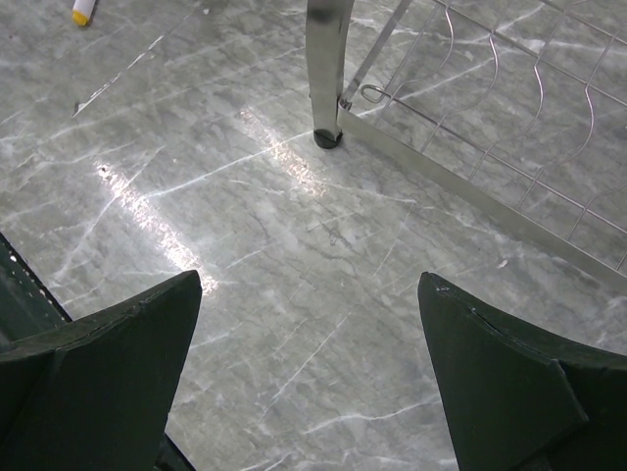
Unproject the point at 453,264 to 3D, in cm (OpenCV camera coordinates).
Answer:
(10.3, 2.4, 30.1)

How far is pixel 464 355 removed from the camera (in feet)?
0.336

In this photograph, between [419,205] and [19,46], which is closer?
[419,205]

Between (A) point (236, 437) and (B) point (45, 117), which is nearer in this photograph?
(A) point (236, 437)

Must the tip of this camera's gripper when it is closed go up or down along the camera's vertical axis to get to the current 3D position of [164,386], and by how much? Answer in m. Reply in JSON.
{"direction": "down", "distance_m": 0.029}

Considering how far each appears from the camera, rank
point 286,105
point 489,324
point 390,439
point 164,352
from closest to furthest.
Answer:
1. point 489,324
2. point 164,352
3. point 390,439
4. point 286,105

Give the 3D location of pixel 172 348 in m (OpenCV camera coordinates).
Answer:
(-0.048, 0.037, 0.124)

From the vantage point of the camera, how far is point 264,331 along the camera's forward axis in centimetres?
29.9

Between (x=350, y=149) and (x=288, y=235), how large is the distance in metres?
0.086

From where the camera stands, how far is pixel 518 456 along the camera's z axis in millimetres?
76

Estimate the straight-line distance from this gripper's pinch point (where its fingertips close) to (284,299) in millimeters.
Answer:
158

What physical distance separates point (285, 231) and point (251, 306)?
6.5 cm

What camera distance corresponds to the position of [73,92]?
0.331 metres

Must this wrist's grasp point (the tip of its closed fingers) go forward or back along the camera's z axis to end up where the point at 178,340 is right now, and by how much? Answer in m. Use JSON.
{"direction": "back", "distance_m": 0.020}

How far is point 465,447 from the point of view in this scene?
10.2cm

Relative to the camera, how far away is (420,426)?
0.940 feet

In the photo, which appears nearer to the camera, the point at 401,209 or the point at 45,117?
the point at 401,209

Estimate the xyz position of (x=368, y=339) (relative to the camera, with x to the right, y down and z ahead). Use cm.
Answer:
(3.7, 8.1, 29.6)

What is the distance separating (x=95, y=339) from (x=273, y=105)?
0.272m

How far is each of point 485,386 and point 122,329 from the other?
0.088 m

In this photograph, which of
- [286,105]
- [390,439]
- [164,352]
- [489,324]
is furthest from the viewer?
[286,105]

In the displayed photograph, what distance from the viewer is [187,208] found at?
314 millimetres

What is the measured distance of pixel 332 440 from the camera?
11.32 inches

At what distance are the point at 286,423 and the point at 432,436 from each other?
0.110 meters

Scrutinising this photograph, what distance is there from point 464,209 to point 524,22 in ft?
0.562

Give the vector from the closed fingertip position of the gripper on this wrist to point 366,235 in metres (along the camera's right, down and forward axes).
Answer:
(0.042, -0.016, 0.157)

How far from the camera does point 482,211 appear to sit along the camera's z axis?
0.303 meters
